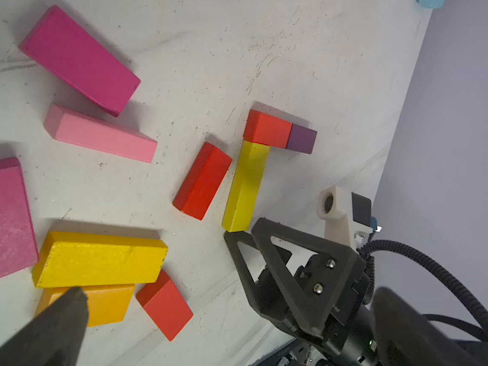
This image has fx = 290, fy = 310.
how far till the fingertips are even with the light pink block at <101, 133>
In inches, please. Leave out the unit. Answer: 3.5
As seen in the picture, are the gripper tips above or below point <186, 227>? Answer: below
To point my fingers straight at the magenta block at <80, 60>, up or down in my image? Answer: up
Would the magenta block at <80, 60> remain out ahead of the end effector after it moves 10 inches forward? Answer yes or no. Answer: no
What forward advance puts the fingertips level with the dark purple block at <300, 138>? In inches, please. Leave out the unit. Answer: 9.6
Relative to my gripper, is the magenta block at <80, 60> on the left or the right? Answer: left
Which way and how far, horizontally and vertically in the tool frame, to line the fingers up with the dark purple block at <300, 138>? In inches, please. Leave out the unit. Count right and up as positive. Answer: 3.2, -2.5
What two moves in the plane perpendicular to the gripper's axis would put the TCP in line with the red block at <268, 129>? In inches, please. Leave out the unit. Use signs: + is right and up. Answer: 1.5, -1.4
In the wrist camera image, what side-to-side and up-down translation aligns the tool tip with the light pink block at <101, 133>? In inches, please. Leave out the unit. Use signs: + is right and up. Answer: -3.0, 0.7
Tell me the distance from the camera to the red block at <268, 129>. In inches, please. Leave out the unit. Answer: 11.7
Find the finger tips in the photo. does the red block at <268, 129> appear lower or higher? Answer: higher
